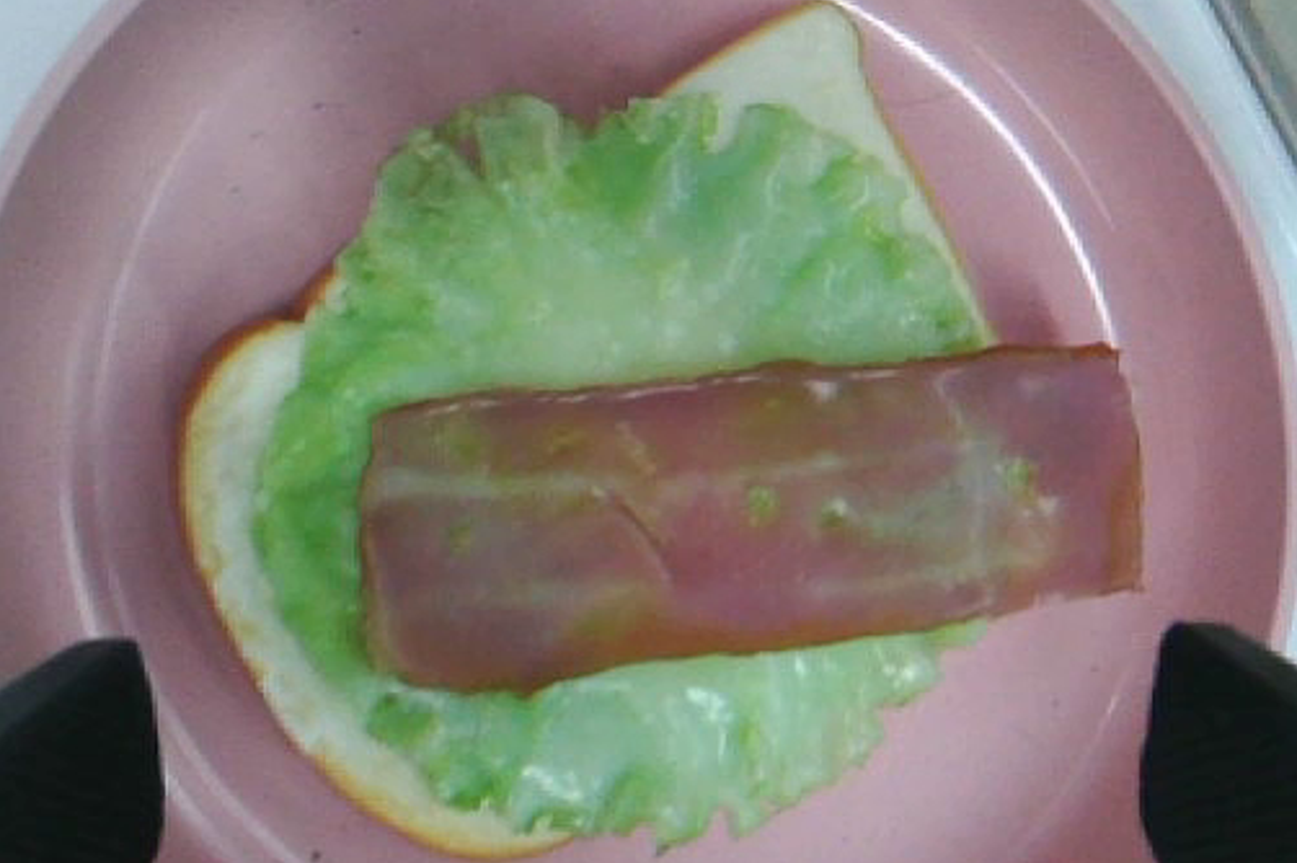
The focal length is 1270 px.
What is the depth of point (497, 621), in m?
0.181
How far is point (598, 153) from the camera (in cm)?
19.3
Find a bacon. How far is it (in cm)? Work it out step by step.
Pixel: (773, 507)
Edge pixels: (365, 556), (1139, 477)
Apparent size = √((1139 − 365)² + (556 − 477)²) = 778 px
Physical size ≈ 12.3 cm
Distance from the camera = focal length × physical size / apparent size = 1270 × 12.3 / 778 = 20.1 cm
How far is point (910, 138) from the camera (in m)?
0.216
